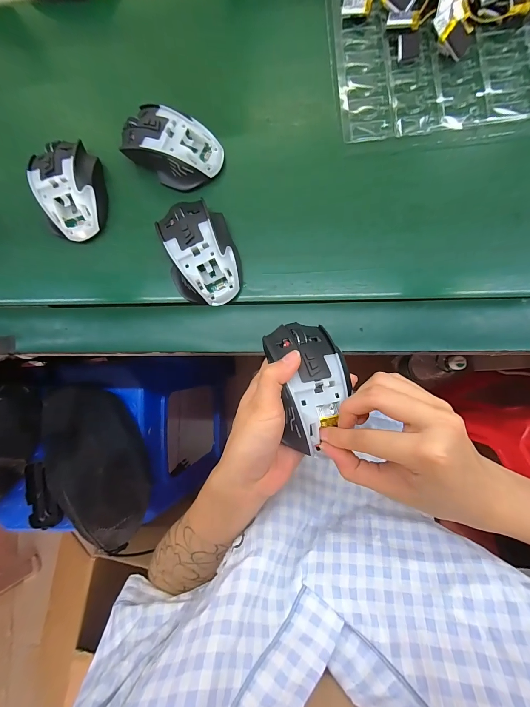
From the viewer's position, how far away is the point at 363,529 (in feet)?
0.820

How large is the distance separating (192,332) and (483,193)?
1.103 ft

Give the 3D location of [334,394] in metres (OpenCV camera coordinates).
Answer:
(0.054, 0.032, 0.230)

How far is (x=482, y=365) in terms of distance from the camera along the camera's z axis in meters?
0.825

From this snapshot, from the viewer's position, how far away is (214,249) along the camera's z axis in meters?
0.293

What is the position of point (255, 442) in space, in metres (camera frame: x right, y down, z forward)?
(-0.007, 0.064, 0.210)

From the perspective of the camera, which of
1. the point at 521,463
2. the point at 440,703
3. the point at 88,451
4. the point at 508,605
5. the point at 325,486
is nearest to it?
the point at 440,703

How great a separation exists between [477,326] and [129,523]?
0.565 meters

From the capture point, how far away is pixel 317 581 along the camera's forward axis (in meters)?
0.223

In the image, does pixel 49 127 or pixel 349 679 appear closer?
pixel 349 679

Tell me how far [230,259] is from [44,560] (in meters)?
1.547

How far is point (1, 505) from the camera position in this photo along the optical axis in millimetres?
521

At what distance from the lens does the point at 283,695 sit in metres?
0.179

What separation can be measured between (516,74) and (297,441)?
1.425 feet

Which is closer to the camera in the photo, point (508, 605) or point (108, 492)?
point (508, 605)

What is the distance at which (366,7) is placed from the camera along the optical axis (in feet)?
1.064

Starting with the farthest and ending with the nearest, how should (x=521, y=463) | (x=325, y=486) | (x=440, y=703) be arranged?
(x=521, y=463) > (x=325, y=486) > (x=440, y=703)

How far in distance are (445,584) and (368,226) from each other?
0.330 meters

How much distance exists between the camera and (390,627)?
206 mm

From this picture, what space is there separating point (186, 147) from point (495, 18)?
1.177 ft

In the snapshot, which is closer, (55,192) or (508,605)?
(508,605)

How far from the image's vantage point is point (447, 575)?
214 mm

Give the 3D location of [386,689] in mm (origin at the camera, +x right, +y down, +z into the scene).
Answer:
(77, 212, 186)
